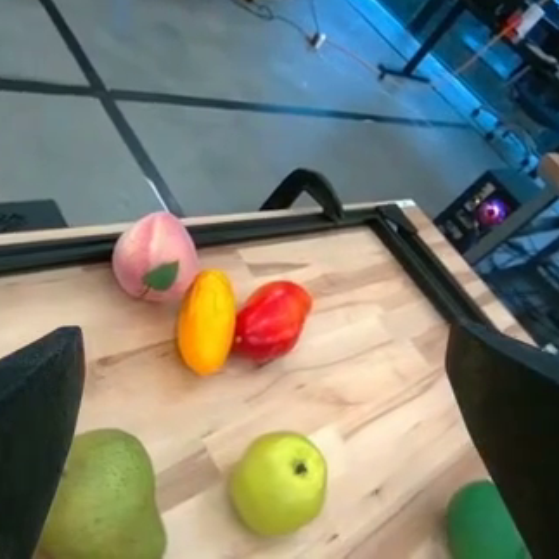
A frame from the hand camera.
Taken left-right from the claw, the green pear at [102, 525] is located 3.0 in left.
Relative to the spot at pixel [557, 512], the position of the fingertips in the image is higher.
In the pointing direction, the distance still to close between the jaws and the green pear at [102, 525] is 6.1 in.
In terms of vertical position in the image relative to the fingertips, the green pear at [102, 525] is further down.
